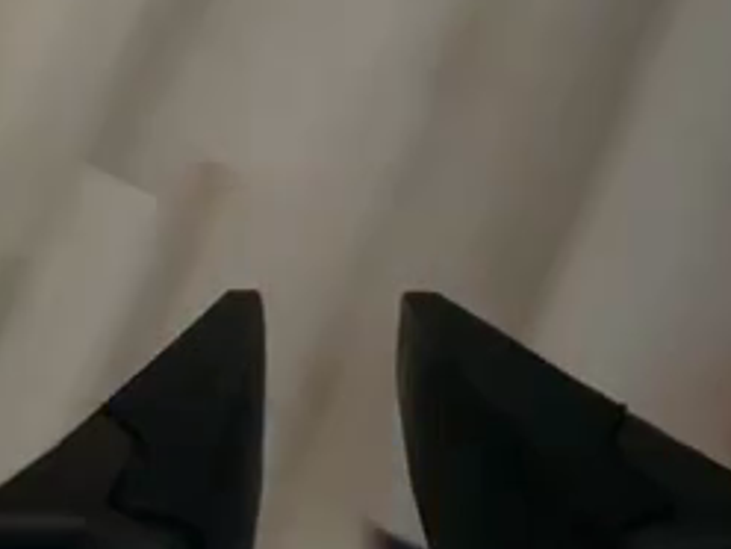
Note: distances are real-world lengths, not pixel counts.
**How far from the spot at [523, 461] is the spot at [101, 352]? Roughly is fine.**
37 centimetres

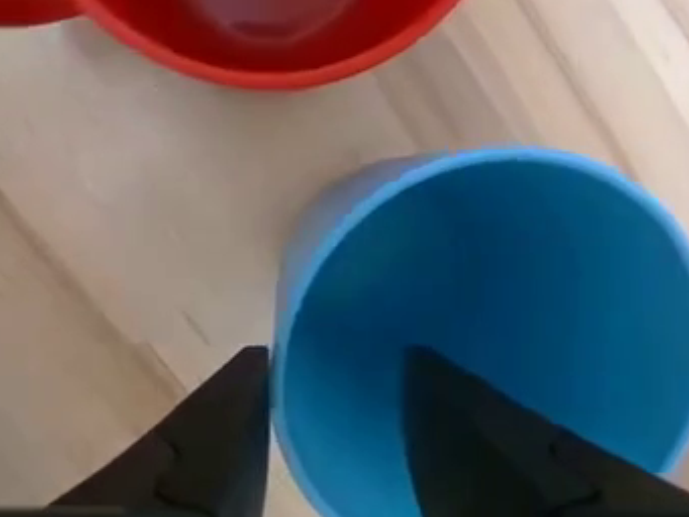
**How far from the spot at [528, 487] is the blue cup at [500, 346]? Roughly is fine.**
11 centimetres

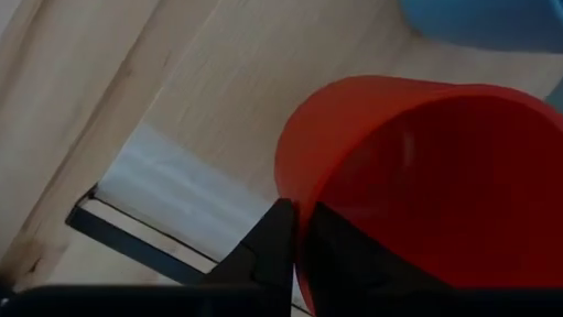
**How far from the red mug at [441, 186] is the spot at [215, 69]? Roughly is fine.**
12 centimetres

